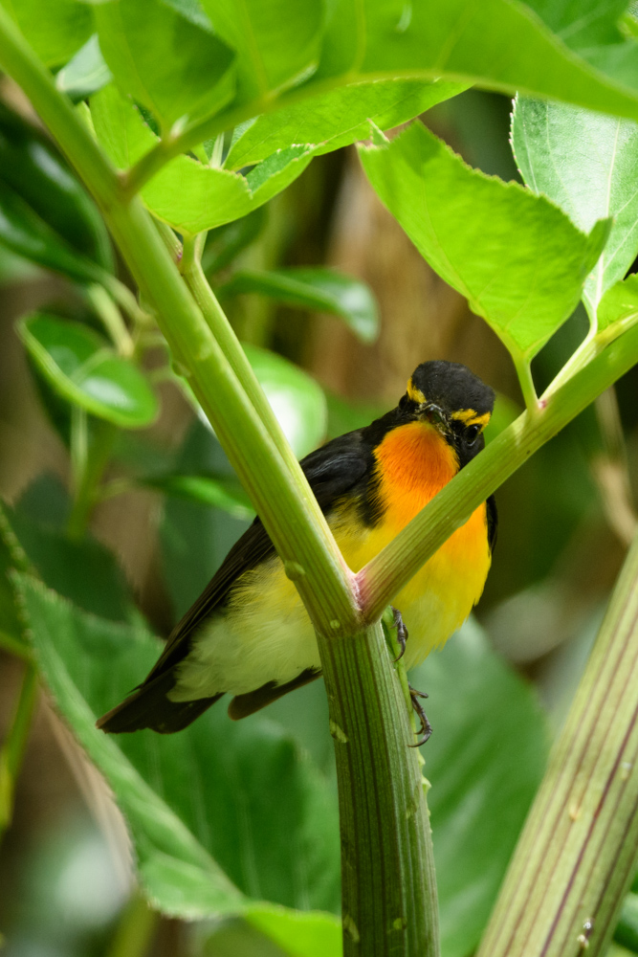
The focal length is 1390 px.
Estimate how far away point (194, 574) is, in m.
0.360
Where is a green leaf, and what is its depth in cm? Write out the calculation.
Location: (191, 780)
Endpoints: (19, 582), (320, 906)
Span in pixels = √((320 − 19)² + (906 − 582)²) = 442 px
Physical span ≈ 9.4 cm
Depth = focal length × physical span ÷ span in pixels = 1390 × 9.4 ÷ 442 = 29.6 cm
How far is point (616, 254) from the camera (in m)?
0.201
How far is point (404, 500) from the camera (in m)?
0.309
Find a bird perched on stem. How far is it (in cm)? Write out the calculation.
Location: (362, 522)
Endpoints: (112, 731), (494, 398)
Span in pixels = √((494 − 112)² + (731 − 398)²) = 507 px
Physical span ≈ 11.6 cm
Depth = focal length × physical span ÷ span in pixels = 1390 × 11.6 ÷ 507 = 31.8 cm
